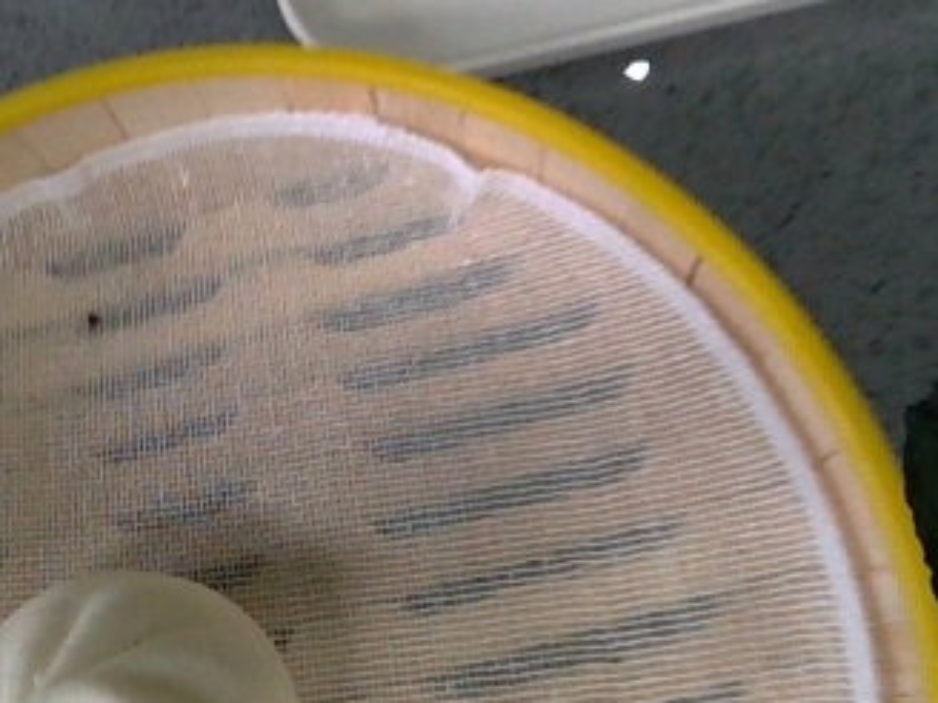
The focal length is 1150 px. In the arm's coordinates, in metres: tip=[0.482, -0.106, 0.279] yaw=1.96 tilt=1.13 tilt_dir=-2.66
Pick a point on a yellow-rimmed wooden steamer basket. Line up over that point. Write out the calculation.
Yellow-rimmed wooden steamer basket: pixel (336, 338)
Where the gripper would land: (481, 689)
Error right in the image ≈ -0.023 m
Error up in the image ≈ 0.065 m
Image right, in the arm's axes = (cos(yaw), sin(yaw)) = (cos(1.96), sin(1.96)) = (-0.379, 0.925)
Image up, in the arm's axes = (-sin(yaw), cos(yaw)) = (-0.925, -0.379)
Move = error right · image right + error up · image up = -0.023 · (-0.379, 0.925) + 0.065 · (-0.925, -0.379) = (-0.051, -0.046) m
Target = tip + move = (0.482, -0.106) + (-0.051, -0.046) = (0.431, -0.152) m
Distance to move = √((-0.051)² + (-0.046)²) = 0.069 m
Lined up before the move (within 0.02 m)? 0.069 ≥ 0.02, so no
